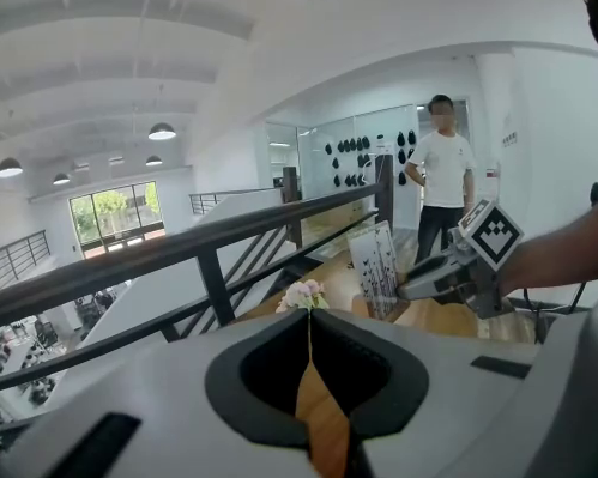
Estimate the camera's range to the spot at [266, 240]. Approximately 2.46 m.
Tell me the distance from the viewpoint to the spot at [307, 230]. It's about 3.73 m away.
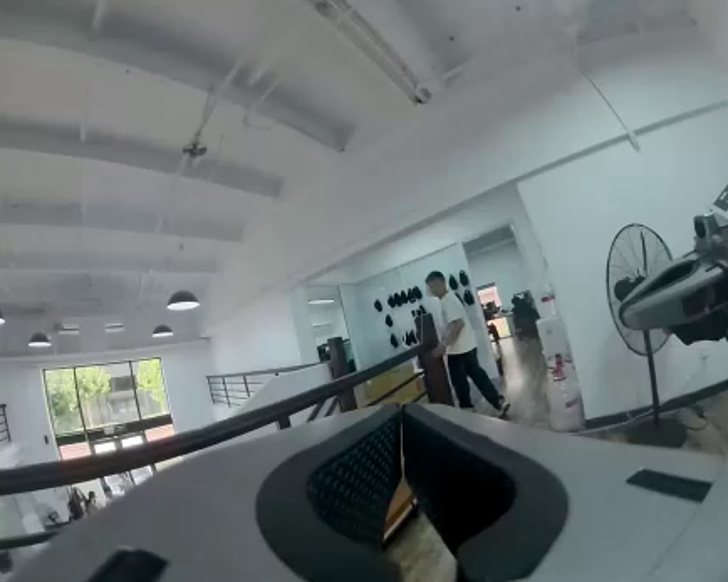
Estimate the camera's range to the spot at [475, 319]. Approximately 3.93 m.
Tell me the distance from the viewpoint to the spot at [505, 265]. It's about 4.14 m away.
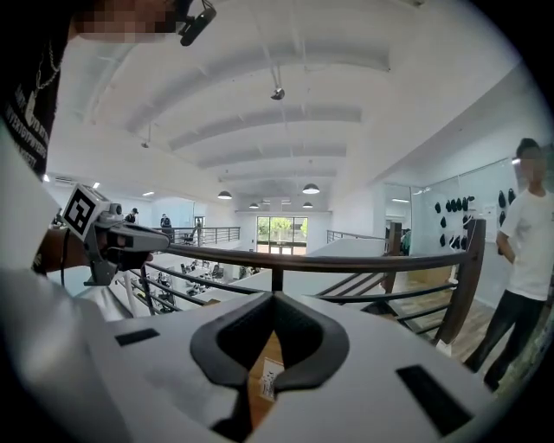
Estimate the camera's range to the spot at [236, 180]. Approximately 5.27 m.
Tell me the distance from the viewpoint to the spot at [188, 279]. It's about 0.80 m away.
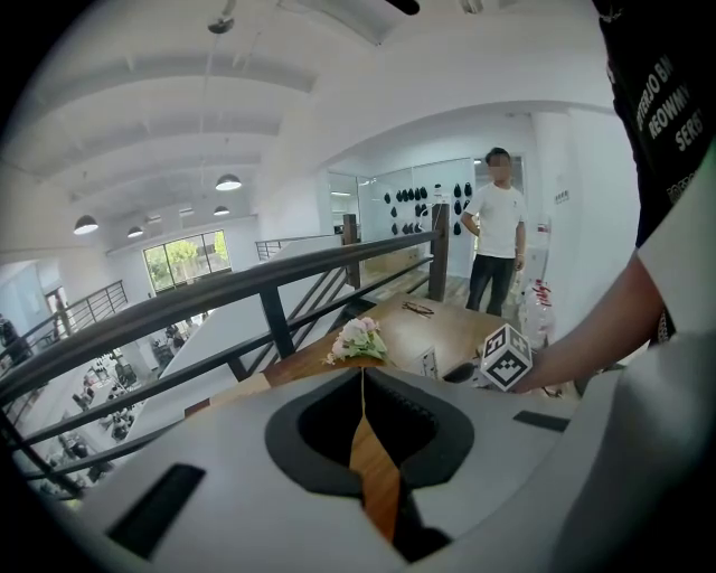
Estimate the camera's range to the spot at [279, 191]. Approximately 3.71 m.
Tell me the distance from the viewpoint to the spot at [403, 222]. It's about 3.80 m away.
